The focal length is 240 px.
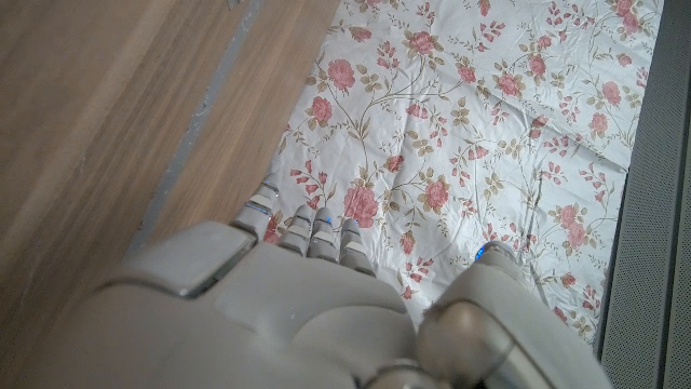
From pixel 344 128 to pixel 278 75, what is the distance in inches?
7.99

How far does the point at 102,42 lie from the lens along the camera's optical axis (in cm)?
12.0

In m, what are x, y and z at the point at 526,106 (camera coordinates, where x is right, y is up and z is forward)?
(0.447, 0.227, 0.609)

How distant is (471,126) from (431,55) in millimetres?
185

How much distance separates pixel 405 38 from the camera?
0.564 m

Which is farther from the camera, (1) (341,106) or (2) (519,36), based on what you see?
(2) (519,36)

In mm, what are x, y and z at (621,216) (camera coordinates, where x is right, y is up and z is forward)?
(709, -33, 628)

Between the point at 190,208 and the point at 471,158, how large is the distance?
0.578 m

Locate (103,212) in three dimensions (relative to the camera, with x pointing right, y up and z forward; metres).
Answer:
(-0.160, -0.006, 0.155)

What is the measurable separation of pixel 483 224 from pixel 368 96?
383 millimetres

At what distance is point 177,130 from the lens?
0.193m

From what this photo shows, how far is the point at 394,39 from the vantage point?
0.560 m

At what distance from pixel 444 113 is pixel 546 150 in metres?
0.292

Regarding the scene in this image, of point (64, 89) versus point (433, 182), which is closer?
point (64, 89)

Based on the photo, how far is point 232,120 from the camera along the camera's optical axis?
273 millimetres

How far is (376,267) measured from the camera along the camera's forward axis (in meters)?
0.512

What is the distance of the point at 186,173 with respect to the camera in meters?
0.226

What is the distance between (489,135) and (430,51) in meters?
0.238

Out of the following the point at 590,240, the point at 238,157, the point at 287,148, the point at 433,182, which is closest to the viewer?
the point at 238,157

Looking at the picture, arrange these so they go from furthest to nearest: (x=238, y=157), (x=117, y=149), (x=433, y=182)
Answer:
(x=433, y=182) > (x=238, y=157) > (x=117, y=149)

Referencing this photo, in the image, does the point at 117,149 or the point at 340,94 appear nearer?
the point at 117,149

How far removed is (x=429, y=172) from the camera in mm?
559

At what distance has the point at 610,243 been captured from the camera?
0.619 meters
